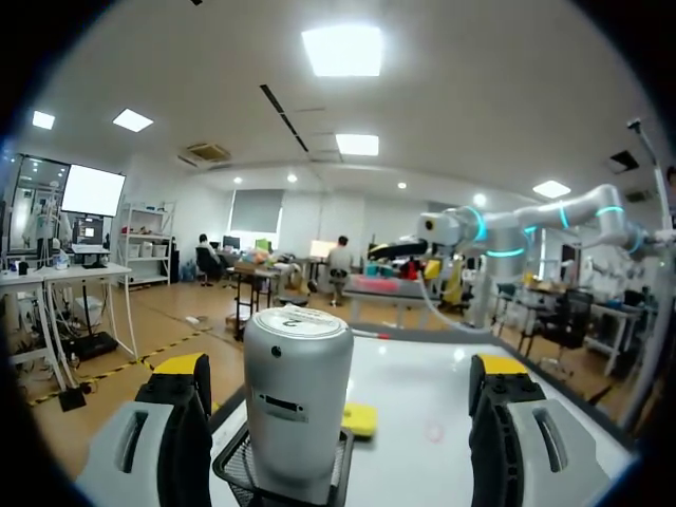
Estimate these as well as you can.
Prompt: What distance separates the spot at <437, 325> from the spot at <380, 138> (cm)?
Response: It comes to 285 cm.

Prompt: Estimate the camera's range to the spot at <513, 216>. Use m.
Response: Approximately 0.44 m.

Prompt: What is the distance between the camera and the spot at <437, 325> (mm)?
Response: About 3037 mm from the camera.

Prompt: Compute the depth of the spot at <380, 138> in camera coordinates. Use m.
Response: The camera is 2.81 m from the spot at <380, 138>.

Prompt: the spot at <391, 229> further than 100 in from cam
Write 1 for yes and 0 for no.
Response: 1

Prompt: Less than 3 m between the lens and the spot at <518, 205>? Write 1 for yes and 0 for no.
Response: 0

